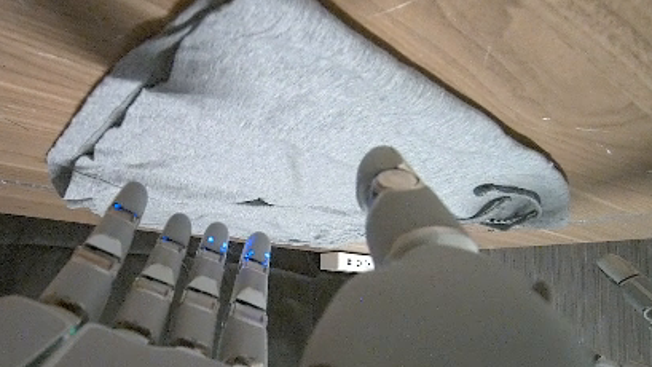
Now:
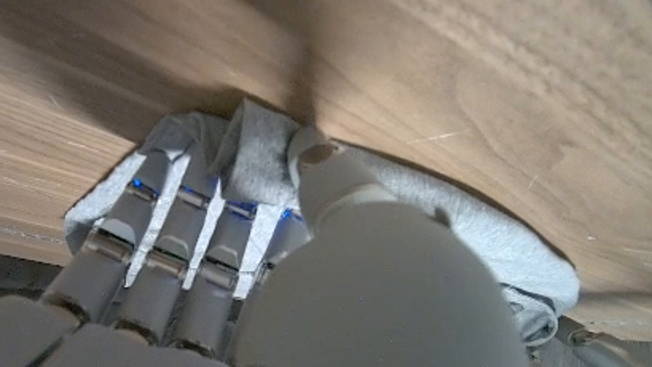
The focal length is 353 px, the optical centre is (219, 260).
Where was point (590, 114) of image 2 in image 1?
out of view
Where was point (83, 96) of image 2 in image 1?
out of view
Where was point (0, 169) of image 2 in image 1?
out of view
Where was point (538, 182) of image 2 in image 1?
[491, 55]
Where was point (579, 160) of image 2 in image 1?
[526, 23]
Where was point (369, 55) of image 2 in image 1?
out of view
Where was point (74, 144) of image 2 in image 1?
[44, 55]
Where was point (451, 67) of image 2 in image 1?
out of view
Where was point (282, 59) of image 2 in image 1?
out of view
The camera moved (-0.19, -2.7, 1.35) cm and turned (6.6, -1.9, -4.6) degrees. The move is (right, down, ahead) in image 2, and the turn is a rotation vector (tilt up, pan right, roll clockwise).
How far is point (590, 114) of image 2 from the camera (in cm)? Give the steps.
In image 1: out of view, so can't triangulate
Depth ≈ 11.5 cm
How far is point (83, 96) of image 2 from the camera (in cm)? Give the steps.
In image 1: out of view, so can't triangulate
Depth ≈ 14.2 cm
